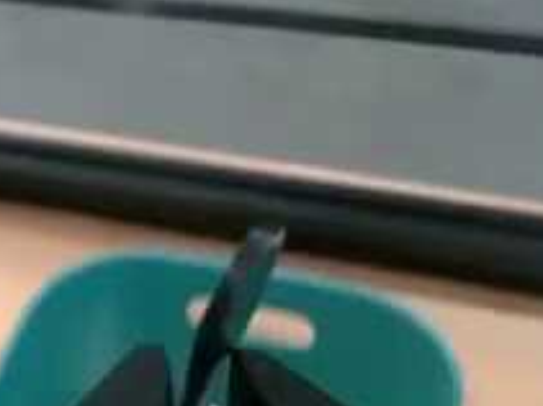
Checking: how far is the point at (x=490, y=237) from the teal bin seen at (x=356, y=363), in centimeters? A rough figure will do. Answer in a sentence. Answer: The direct distance between the point at (x=490, y=237) and the teal bin seen at (x=356, y=363) works out to 9 centimeters.
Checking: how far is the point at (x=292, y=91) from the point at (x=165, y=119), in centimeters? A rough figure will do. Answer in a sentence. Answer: The direct distance between the point at (x=292, y=91) and the point at (x=165, y=119) works out to 26 centimeters.
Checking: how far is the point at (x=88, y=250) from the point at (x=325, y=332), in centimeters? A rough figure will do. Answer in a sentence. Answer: The direct distance between the point at (x=88, y=250) and the point at (x=325, y=332) works out to 11 centimeters.
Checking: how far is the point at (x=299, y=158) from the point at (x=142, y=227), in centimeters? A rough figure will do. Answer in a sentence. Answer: The direct distance between the point at (x=299, y=158) and the point at (x=142, y=227) works out to 130 centimeters.
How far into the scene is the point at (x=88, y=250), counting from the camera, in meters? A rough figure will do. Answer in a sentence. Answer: From the lens, the point at (x=88, y=250) is about 0.29 meters away.
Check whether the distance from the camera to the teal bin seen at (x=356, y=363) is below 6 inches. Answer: no
